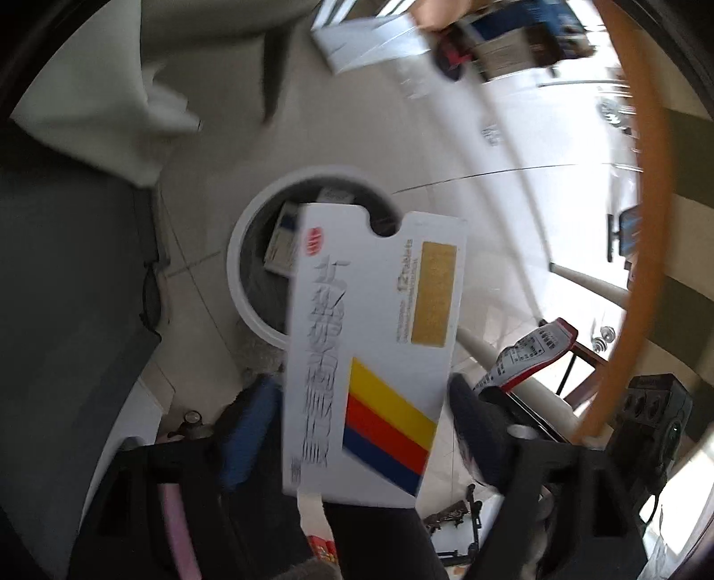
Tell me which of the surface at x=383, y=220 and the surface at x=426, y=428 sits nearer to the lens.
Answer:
The surface at x=426, y=428 sits closer.
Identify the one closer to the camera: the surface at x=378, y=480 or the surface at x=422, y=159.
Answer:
The surface at x=378, y=480 is closer.
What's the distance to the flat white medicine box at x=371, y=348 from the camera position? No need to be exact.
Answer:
I'd say 120 millimetres.
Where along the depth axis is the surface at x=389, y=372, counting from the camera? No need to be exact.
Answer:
120 millimetres or so.
